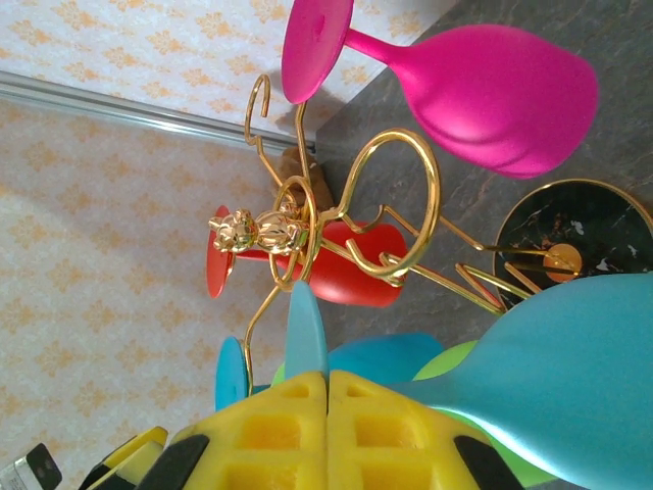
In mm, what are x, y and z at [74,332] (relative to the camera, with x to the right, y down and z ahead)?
(-450, 160, 696)

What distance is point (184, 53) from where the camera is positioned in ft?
2.14

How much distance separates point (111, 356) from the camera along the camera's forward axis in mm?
716

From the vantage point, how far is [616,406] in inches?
4.82

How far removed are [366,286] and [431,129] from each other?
16.7 centimetres

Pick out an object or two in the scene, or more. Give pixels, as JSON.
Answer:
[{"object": "gold wire rack", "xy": [253, 227]}, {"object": "teal wine glass", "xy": [571, 378]}, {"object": "magenta wine glass", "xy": [500, 97]}]

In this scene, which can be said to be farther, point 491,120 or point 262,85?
point 262,85

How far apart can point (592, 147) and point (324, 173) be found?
0.56 m

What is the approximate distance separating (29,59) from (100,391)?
0.58m

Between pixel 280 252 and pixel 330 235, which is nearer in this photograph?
pixel 280 252

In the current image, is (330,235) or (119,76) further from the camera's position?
(119,76)

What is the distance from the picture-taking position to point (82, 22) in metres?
0.58

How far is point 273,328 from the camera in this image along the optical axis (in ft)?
2.86

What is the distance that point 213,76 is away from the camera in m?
0.71

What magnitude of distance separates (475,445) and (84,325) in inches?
31.54

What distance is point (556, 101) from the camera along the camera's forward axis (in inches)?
8.66

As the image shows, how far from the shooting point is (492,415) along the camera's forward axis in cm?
12.9

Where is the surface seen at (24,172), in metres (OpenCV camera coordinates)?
(-0.544, -0.124, 0.703)
